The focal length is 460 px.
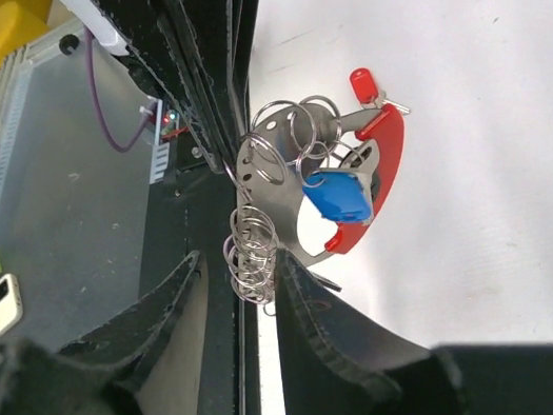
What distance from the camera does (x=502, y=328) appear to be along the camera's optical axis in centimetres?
35.3

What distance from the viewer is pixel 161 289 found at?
0.346 feet

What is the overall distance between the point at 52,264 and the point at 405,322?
1.567 feet

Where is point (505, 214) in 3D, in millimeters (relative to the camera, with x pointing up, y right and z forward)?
(-5, 186, 383)

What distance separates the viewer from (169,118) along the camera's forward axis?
23.97 inches

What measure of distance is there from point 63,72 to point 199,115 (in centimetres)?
76.2

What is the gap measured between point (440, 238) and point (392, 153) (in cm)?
20.1

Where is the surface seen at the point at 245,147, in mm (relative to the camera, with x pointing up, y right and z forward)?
(23, -12, 175)

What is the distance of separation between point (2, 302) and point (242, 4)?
24.10 inches

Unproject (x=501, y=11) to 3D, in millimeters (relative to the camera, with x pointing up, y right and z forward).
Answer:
(192, 219, 456)

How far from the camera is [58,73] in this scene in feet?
2.646

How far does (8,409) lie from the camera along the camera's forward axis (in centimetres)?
3.0

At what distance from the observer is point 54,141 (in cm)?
72.7

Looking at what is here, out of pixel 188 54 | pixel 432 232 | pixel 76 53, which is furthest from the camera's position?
pixel 76 53

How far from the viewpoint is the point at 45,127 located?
0.754 m

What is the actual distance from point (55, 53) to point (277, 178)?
831mm

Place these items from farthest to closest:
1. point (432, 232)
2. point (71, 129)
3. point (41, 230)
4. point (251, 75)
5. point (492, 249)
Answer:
point (71, 129), point (41, 230), point (251, 75), point (432, 232), point (492, 249)

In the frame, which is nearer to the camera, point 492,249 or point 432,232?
point 492,249

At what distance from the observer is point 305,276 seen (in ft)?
0.387

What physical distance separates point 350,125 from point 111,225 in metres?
0.464

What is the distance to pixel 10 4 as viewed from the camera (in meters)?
2.171

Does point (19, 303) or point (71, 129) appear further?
point (71, 129)

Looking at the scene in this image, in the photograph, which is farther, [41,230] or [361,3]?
[41,230]
